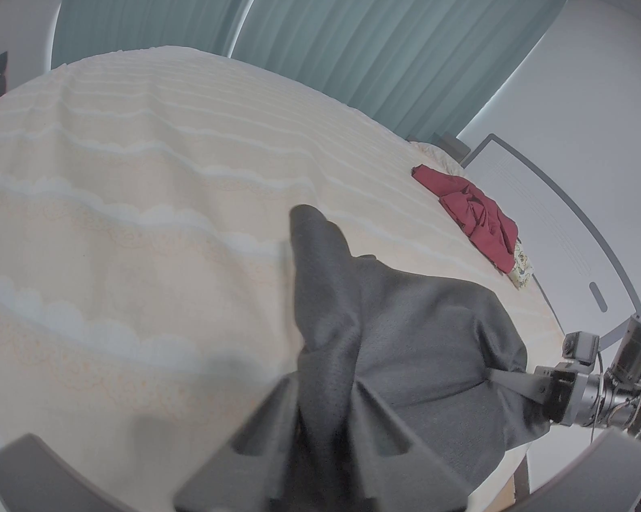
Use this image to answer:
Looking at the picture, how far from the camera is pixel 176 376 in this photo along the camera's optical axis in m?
0.071

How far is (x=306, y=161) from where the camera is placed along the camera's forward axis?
264 mm

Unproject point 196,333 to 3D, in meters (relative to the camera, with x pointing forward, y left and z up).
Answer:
(0.087, 0.059, -0.036)

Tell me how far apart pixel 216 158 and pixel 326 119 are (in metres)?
0.441

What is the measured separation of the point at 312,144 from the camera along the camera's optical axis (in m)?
0.318

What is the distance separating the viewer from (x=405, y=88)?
1.202 metres

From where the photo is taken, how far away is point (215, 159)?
0.586ft

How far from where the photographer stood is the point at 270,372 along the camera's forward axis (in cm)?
9.2

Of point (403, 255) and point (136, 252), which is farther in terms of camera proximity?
point (403, 255)

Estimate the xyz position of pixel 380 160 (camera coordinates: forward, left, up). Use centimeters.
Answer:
(47.1, -14.3, 23.1)

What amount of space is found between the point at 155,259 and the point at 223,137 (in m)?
0.180

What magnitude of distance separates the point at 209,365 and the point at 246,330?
26 mm

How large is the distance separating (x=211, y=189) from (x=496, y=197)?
60.70 inches

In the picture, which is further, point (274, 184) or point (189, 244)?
point (274, 184)

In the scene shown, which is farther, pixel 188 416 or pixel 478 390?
pixel 478 390

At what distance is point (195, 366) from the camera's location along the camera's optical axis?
77 millimetres

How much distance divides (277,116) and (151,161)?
0.278m

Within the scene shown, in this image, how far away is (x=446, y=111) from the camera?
134.9 cm

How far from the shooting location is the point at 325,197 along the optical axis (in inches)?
8.79

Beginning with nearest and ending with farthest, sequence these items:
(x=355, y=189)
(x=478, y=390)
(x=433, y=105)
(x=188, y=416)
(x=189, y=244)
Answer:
(x=188, y=416)
(x=189, y=244)
(x=478, y=390)
(x=355, y=189)
(x=433, y=105)

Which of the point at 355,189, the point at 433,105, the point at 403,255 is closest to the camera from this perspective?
the point at 403,255

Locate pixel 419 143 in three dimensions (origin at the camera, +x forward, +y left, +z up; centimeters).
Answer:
(123.2, -65.3, 75.6)

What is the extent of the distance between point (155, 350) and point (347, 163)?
0.347 m
